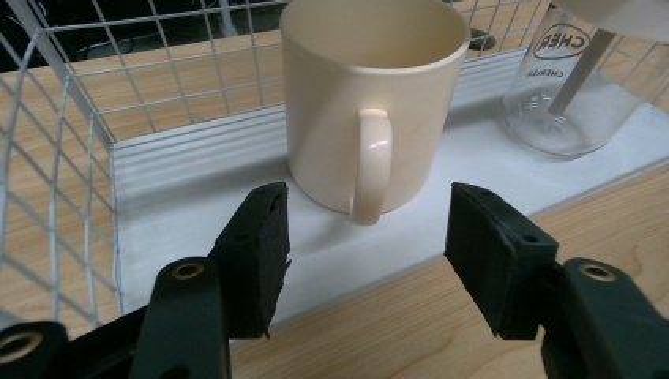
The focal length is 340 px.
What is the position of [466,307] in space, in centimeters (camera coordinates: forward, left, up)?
(17.8, -6.9, -6.1)

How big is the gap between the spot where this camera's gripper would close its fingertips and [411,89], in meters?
0.05

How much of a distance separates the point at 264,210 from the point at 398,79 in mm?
74

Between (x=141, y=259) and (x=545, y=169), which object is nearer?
(x=141, y=259)

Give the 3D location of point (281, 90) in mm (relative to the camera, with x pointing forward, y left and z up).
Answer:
(286, 44, 83)

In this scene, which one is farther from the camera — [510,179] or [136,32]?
[136,32]

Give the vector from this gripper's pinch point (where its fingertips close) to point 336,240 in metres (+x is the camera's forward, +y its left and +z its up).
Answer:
(0.069, 0.008, -0.020)

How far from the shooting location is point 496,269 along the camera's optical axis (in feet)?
0.26

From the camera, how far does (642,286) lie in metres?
0.19

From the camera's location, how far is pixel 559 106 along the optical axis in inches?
7.87

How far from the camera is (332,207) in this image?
0.620 ft

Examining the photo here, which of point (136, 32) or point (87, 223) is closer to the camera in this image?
point (87, 223)

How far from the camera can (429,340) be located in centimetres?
16.7

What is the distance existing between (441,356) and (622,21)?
6.85 inches

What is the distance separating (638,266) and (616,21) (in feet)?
0.45

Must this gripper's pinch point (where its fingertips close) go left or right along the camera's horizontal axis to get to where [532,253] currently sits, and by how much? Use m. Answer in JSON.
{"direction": "right", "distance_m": 0.031}

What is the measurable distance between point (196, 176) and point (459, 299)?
16.6 cm

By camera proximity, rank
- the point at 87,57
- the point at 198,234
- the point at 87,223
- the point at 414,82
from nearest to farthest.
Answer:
the point at 414,82 < the point at 87,223 < the point at 198,234 < the point at 87,57

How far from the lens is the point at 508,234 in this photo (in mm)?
75

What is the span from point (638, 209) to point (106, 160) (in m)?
0.35

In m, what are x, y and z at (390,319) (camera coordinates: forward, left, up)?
(0.173, -0.028, -0.066)

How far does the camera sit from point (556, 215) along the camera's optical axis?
0.22 m

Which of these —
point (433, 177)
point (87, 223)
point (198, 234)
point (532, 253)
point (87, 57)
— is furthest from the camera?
point (87, 57)

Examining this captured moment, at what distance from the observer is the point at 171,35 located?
1.65m

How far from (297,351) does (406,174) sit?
100 millimetres

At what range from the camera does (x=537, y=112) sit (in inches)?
8.34

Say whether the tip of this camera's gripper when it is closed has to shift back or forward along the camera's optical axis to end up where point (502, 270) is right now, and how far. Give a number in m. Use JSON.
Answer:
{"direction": "back", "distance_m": 0.038}
